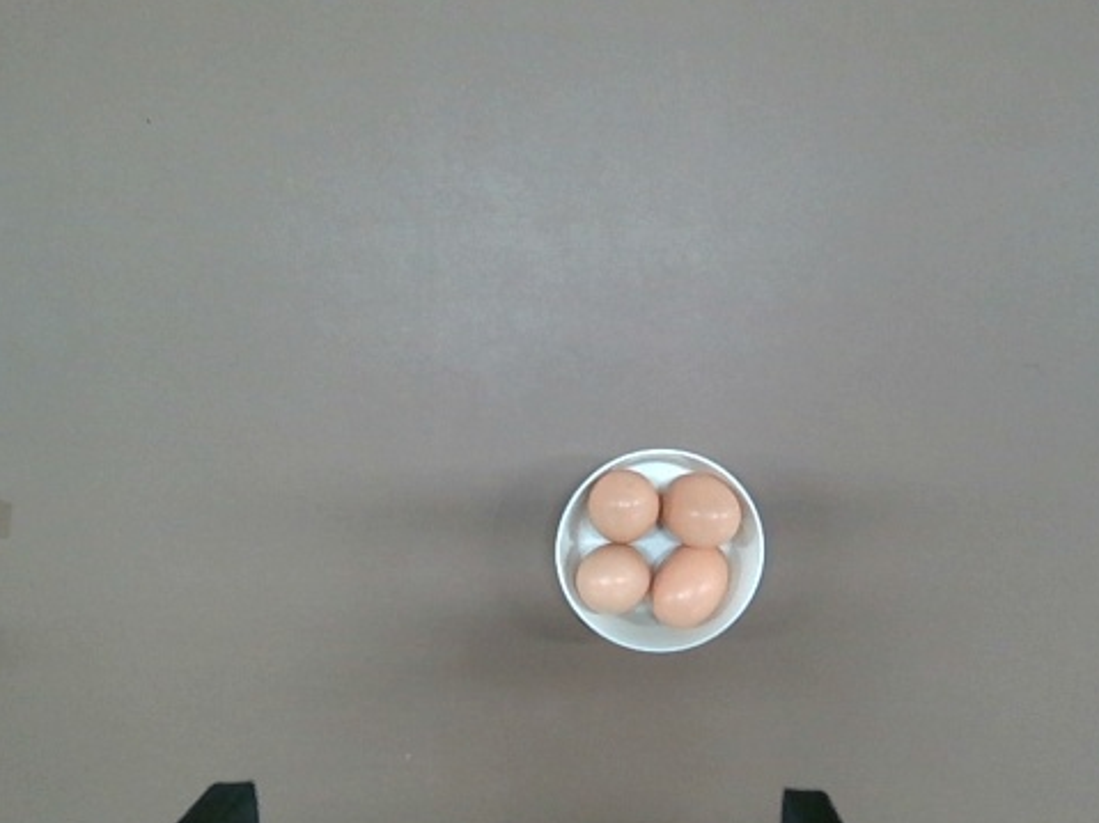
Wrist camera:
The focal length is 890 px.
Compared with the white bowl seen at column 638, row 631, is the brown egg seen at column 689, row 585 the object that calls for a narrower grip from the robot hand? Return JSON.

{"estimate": "yes"}

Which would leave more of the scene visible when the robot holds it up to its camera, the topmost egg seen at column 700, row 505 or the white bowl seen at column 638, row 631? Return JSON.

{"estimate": "the topmost egg"}

